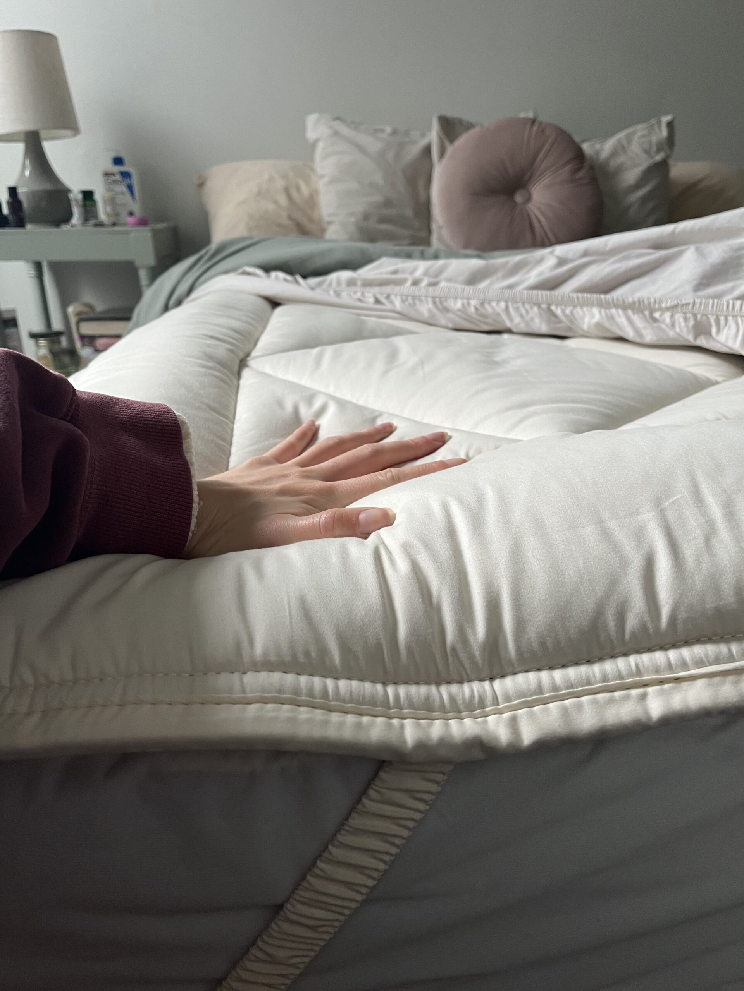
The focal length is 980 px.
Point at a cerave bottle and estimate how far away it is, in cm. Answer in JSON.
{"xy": [122, 189], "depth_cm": 262.5}
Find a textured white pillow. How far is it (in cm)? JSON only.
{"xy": [371, 180], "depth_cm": 238.2}
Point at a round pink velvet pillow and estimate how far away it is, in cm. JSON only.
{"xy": [515, 188], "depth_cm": 226.0}
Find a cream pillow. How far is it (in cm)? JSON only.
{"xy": [260, 199], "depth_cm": 250.1}
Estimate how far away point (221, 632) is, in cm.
91.9
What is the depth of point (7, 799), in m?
0.925
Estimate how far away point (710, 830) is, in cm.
96.6
